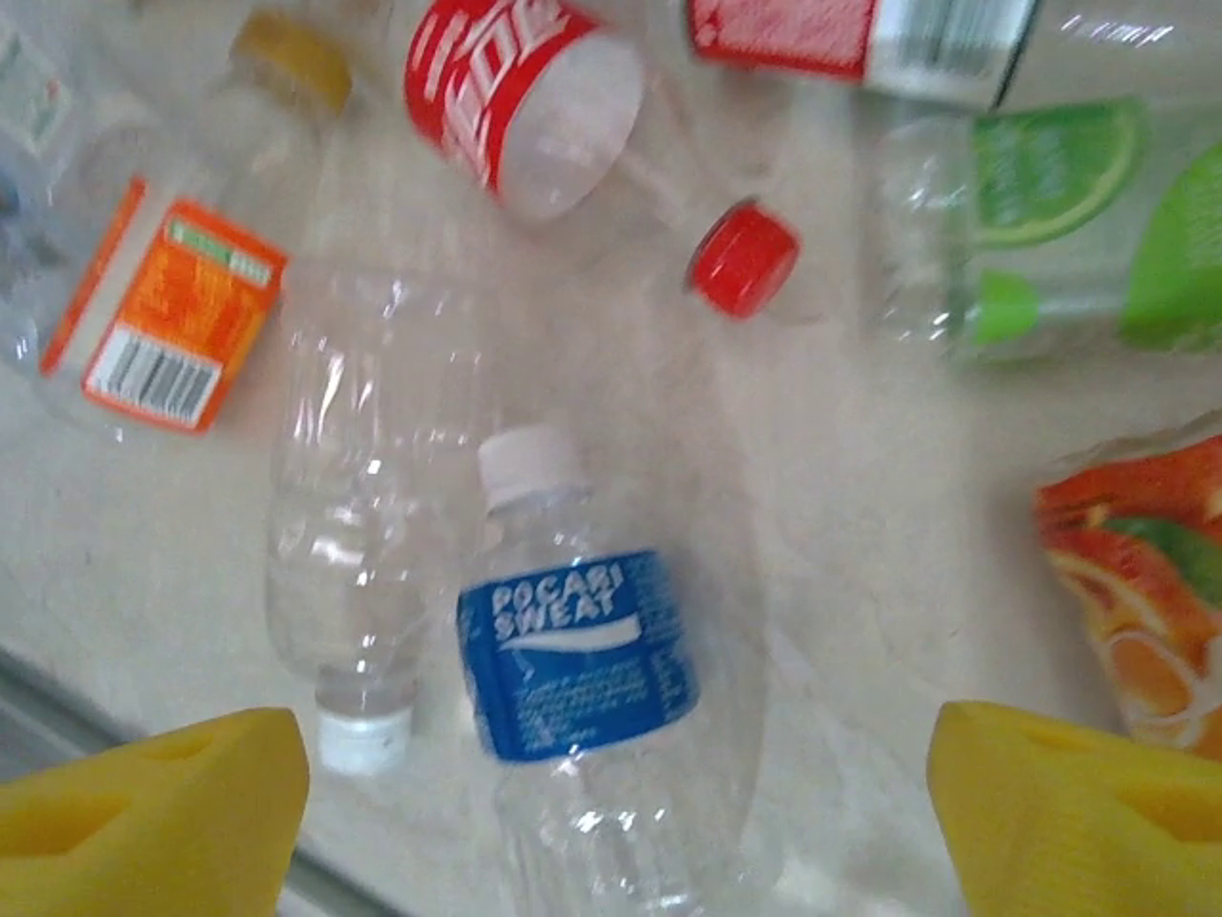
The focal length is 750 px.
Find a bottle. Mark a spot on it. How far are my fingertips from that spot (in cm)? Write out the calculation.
Where the fingertips would meet: pixel (614, 744), depth ≈ 9.3 cm
Bottle: pixel (1045, 230), depth ≈ 17.0 cm
Forward = object depth − fingertip depth = 17.0 − 9.3 = 7.7 cm
Right of the fingertips ≈ 10.0 cm
Down from the fingertips ≈ -8.8 cm
Straight-line distance = √(forward² + right² + down²) = √(7.7² + 10.0² + (-8.8)²) = 15.4 cm
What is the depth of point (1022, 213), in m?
0.171
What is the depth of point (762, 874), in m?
0.228
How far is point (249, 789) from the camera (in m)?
0.080
